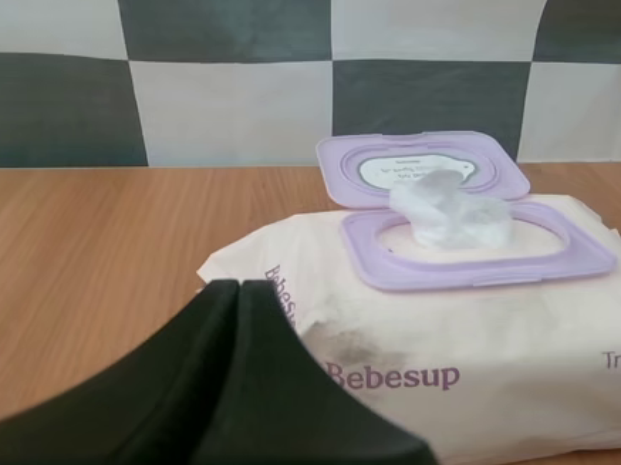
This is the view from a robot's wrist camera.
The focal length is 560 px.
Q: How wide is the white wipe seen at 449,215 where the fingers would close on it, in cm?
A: 5.1
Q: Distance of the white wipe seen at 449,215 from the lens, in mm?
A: 246
